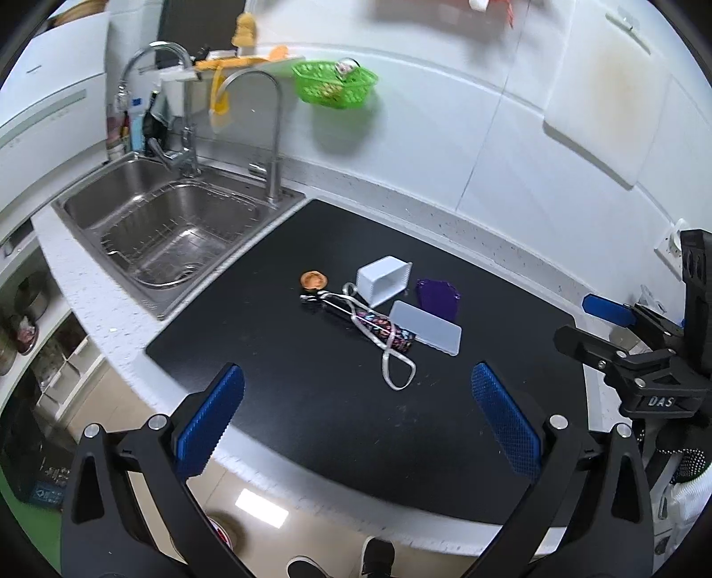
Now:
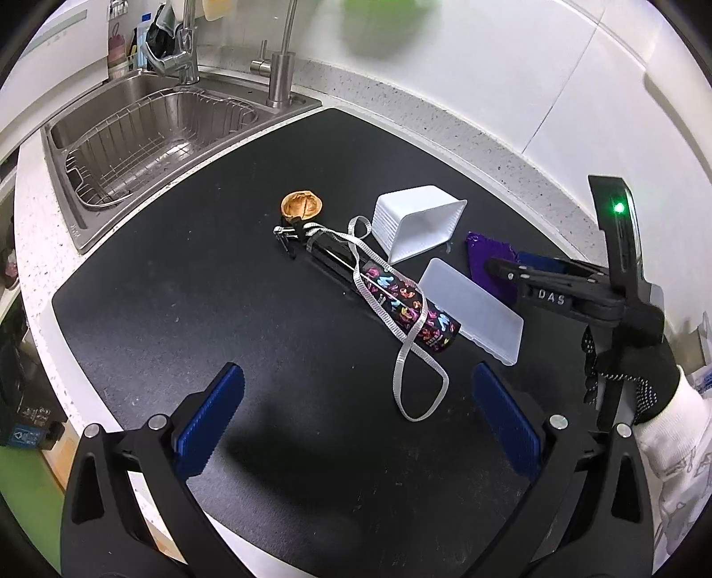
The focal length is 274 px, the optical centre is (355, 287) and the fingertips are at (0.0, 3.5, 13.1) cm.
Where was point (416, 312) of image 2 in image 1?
[389, 331]
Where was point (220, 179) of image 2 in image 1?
[253, 266]
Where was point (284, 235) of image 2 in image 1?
[307, 300]
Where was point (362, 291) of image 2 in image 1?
[358, 325]
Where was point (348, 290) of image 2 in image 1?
[349, 326]
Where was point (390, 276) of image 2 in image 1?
[371, 314]
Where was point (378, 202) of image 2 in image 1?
[358, 273]
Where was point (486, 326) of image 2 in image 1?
[434, 334]
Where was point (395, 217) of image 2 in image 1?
[370, 281]
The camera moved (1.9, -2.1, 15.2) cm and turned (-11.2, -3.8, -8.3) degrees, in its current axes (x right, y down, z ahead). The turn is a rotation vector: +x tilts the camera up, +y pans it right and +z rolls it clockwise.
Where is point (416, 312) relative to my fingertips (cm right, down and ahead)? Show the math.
Same point in image 1: (389, 331)
Lens distortion: small
Corrected for the turn = (389, 331) rotated by (11.2, 3.8, 8.3) degrees = (404, 283)
Disparity in y = 283 - 312 = -29 px
Pixels from centre = 283 - 287 = -4 px
Depth = (focal length * move down - pixels from centre * move ahead) / disparity = (274 * (-2.1) - (-4) * 15.2) / (-29) = (-575.4 - (-60.8)) / (-29) = -514.6 / (-29) = 17.7 cm
Right of the camera = (x - centre x) * depth / focal length = (416 - 355) * 17.7 / 274 = 3.9 cm
Down from the camera = (y - centre y) * depth / focal length = (312 - 287) * 17.7 / 274 = 1.6 cm
Offset = (right, down, depth) - fingertips = (3.9, 1.6, 17.7) - (0.0, 3.5, 13.1) = (3.9, -1.9, 4.6) cm
If I closed now, would that point be between the fingertips? no
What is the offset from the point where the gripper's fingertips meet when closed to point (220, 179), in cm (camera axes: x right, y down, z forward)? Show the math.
Same point in image 1: (253, 266)
Lens distortion: too large to triangulate
Estimated depth ~ 23.3 cm
Right of the camera ~ -13.3 cm
Down from the camera ~ -10.7 cm
Offset = (right, down, depth) - fingertips = (-13.3, -10.7, 23.3) - (0.0, 3.5, 13.1) = (-13.3, -14.2, 10.2) cm
If I closed now, would that point be between the fingertips? no
